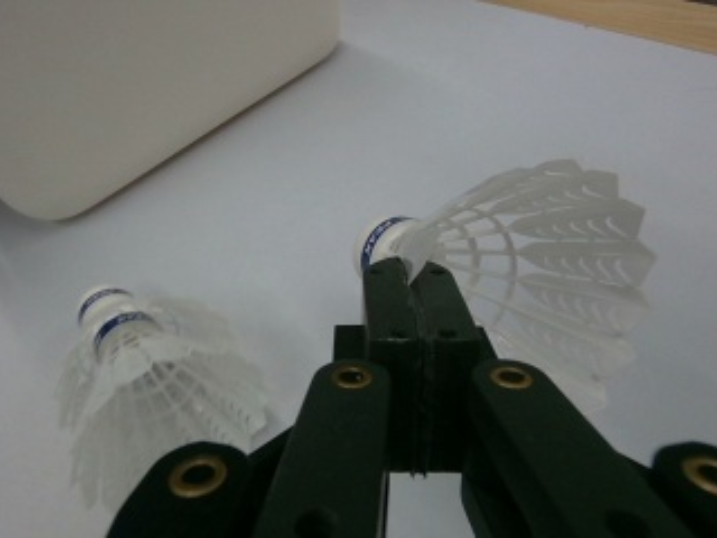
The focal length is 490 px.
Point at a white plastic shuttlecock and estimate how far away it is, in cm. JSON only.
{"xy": [160, 388], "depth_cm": 18.3}
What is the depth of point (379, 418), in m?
0.064
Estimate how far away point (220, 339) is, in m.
0.212
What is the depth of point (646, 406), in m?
0.165
